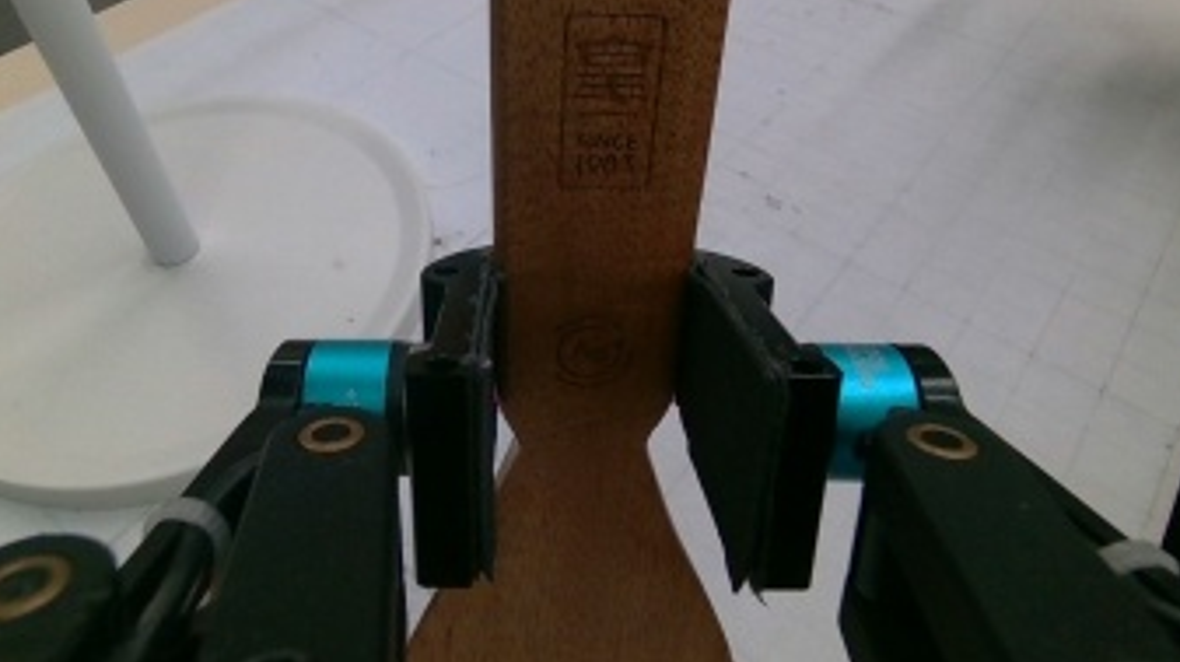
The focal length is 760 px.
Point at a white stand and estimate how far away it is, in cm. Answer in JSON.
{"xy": [78, 352], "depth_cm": 27.5}
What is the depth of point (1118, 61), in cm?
39.8
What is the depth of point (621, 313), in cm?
9.8
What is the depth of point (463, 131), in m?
0.37
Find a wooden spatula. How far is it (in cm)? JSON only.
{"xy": [590, 621], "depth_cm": 10.5}
